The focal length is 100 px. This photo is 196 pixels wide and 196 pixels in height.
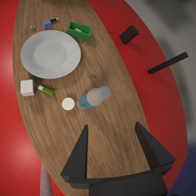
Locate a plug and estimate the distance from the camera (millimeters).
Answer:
[46, 90], 302 millimeters

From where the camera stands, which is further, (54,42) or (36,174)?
(36,174)

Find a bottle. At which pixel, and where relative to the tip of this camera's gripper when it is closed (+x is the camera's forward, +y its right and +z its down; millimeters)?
(94,98), offset (125, -30, -39)

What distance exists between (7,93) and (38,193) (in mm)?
1302

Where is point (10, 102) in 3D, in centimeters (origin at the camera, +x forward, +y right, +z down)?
(84.7, -99.8, 5.4)

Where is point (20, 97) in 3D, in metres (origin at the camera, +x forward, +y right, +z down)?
(0.265, -0.257, -0.002)

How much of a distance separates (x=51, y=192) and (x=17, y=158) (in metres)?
0.692

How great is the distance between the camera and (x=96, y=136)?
1.189 feet

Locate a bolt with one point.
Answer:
(91,75)

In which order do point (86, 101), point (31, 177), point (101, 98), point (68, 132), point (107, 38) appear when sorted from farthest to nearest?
point (31, 177) > point (107, 38) > point (68, 132) > point (86, 101) > point (101, 98)

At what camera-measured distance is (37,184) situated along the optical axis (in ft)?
2.430

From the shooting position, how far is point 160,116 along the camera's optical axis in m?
2.106

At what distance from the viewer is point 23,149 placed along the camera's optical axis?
80.3cm

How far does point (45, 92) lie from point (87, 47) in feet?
0.940

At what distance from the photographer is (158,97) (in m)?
2.229

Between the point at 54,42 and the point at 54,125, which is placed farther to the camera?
the point at 54,42

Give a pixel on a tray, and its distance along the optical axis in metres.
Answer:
(81, 28), 0.436 metres

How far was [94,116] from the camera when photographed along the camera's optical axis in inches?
14.89

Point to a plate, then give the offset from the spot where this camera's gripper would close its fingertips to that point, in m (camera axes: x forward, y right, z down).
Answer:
(50,54), offset (0.209, -0.205, -0.211)

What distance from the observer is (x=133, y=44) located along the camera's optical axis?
88.19 inches

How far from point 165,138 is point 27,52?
2954 mm

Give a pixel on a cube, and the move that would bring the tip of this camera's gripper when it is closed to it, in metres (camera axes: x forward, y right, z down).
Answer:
(27,88), offset (0.117, -0.230, -0.070)

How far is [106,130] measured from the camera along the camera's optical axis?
39.0 centimetres
